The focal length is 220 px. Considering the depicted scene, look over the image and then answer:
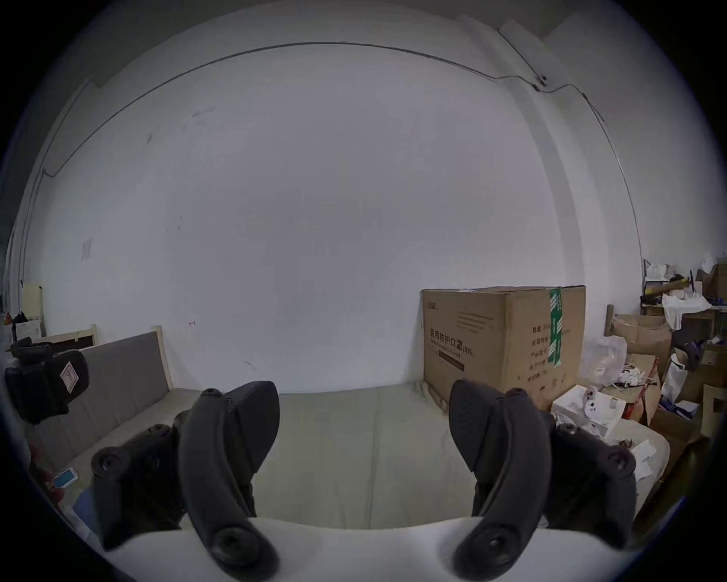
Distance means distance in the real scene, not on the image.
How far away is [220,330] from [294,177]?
0.888m

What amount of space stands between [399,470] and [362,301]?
0.751m

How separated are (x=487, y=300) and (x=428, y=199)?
72.7 cm

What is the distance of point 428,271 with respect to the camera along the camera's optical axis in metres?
1.090

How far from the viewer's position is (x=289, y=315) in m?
1.000

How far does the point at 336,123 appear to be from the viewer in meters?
1.011

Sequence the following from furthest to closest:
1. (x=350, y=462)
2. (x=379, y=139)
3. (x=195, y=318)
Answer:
(x=379, y=139)
(x=195, y=318)
(x=350, y=462)

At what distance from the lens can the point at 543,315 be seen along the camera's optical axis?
20.49 inches

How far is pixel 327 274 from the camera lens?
1023mm

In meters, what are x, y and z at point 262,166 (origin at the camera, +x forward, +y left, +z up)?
(0.967, 0.556, 0.685)

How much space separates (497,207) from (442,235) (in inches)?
18.58

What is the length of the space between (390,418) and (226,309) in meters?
0.926

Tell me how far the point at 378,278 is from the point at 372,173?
0.568 m

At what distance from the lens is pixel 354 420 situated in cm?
75.2

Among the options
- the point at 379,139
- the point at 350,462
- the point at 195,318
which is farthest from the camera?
the point at 379,139

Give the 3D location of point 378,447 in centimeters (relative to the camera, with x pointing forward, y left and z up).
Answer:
(58.2, -5.0, -50.8)

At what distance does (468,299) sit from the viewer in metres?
0.689

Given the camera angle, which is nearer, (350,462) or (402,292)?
(350,462)

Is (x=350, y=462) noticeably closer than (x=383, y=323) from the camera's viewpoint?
Yes

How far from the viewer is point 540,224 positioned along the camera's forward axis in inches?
45.85

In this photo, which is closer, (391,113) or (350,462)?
(350,462)

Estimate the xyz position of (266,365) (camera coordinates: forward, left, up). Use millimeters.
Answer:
(985, 494, -375)

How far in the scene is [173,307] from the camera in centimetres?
90.4
